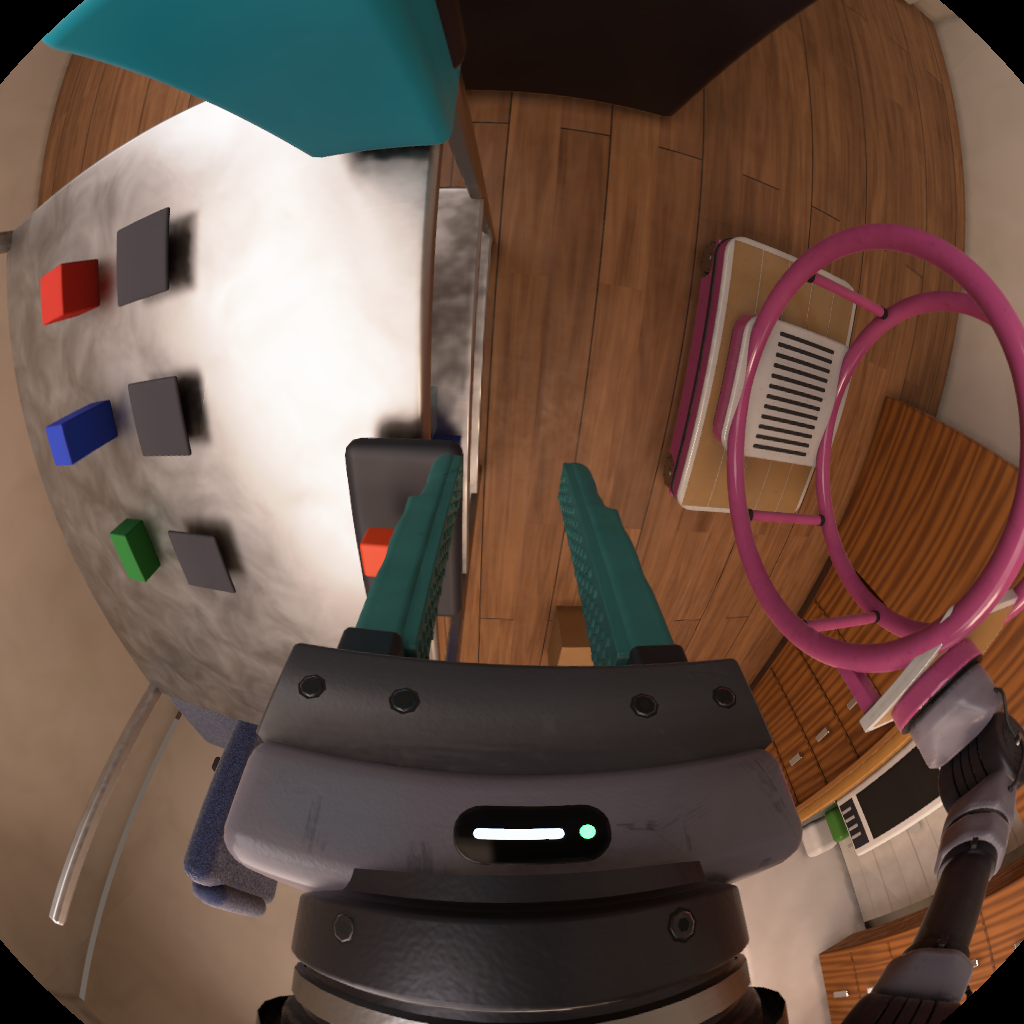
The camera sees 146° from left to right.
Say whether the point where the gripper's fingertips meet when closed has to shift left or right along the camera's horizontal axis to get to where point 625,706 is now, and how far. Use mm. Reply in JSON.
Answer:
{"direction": "right", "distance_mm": 18}

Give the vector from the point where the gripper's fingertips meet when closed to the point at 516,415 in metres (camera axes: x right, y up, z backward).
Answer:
(0.014, 0.271, -1.000)

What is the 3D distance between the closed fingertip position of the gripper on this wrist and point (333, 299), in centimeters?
15.4

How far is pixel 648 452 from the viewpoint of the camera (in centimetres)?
122.9

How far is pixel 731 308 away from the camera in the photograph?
820mm

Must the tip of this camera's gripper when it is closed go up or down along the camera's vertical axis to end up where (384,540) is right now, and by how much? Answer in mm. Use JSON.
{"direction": "down", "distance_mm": 30}

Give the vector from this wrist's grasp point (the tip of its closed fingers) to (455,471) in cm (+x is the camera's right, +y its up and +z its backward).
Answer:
(-2.1, 0.0, 1.9)

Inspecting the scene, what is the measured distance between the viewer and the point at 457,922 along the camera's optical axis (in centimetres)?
2.1

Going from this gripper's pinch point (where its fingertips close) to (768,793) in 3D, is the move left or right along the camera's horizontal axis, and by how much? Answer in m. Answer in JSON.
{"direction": "right", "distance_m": 0.037}

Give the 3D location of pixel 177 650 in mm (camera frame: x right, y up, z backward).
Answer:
(-430, -178, -369)

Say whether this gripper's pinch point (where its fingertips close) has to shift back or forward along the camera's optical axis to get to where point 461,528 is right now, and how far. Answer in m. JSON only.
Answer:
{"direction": "forward", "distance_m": 0.078}

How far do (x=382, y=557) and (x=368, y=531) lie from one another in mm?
18

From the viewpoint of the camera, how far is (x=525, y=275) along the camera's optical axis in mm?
960

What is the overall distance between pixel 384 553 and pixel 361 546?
13 millimetres

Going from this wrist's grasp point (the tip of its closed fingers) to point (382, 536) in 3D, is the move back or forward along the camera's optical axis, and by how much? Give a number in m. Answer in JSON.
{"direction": "forward", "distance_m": 0.036}

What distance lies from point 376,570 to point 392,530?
0.023 m

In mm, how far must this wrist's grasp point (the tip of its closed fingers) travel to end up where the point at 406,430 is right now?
104

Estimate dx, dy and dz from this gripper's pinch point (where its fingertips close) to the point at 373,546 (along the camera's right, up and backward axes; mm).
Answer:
(-71, -32, -30)

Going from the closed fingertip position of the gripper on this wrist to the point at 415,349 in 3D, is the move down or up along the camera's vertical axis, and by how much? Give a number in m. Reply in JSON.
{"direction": "up", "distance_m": 0.079}

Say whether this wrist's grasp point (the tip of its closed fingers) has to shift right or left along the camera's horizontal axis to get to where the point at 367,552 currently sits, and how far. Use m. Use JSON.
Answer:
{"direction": "left", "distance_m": 0.075}
